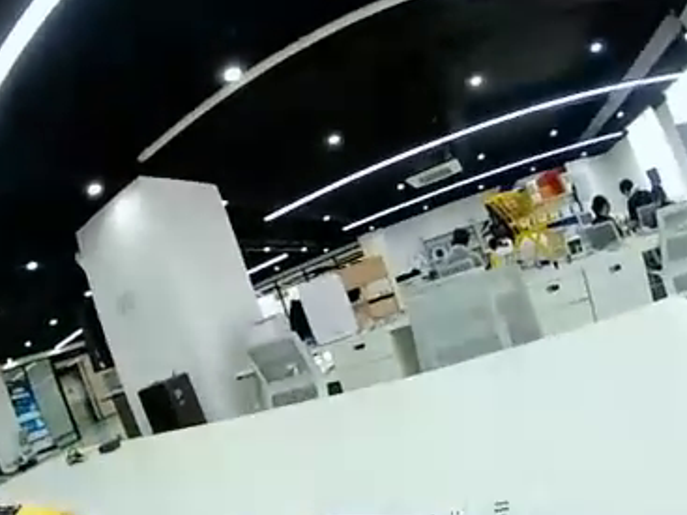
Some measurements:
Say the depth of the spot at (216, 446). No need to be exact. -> It's roughly 0.81 m from the lens.
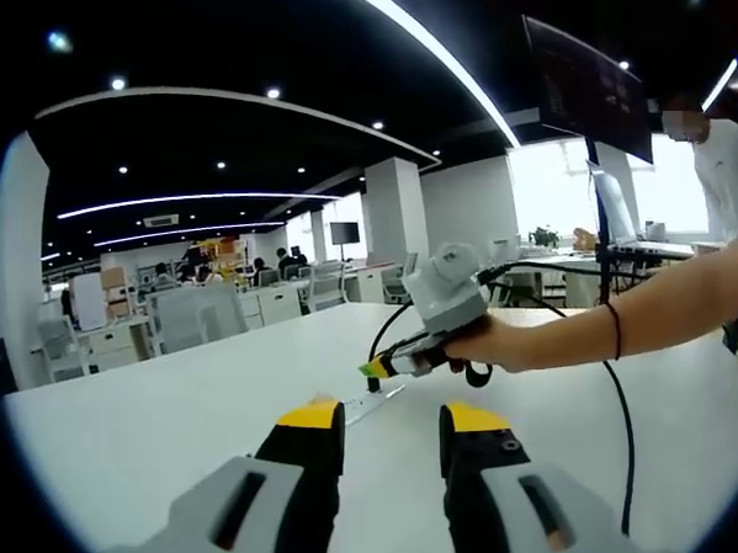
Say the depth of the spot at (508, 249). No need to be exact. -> It's roughly 2.01 m from the lens.
